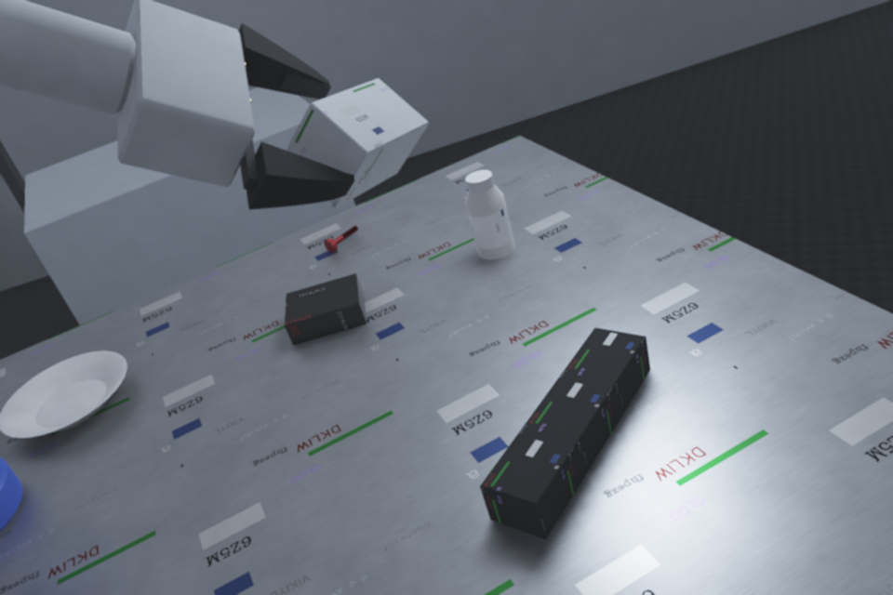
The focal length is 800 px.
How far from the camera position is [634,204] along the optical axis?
948mm

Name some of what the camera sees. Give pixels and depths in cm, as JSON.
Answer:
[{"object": "bolt", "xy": [333, 244], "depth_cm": 102.4}]

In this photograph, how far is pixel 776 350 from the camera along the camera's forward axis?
68.0cm

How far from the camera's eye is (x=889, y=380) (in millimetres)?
622

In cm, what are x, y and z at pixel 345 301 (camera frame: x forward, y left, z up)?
(86.7, 11.0, -0.5)

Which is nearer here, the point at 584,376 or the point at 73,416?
the point at 584,376

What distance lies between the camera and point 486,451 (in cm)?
66.6

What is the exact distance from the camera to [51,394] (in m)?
0.903

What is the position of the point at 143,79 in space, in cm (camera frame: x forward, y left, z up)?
(39.9, 15.1, 10.9)

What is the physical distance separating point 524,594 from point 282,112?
6.547ft

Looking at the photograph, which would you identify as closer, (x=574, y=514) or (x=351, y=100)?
(x=351, y=100)

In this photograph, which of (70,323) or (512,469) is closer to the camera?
(512,469)

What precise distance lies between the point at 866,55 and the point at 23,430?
3.510 metres

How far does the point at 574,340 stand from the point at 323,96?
1.174 ft

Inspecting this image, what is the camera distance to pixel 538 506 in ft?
1.829

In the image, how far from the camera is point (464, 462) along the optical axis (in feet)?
2.169

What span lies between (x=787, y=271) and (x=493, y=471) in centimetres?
37.7

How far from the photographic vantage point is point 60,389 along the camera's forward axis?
2.983 ft
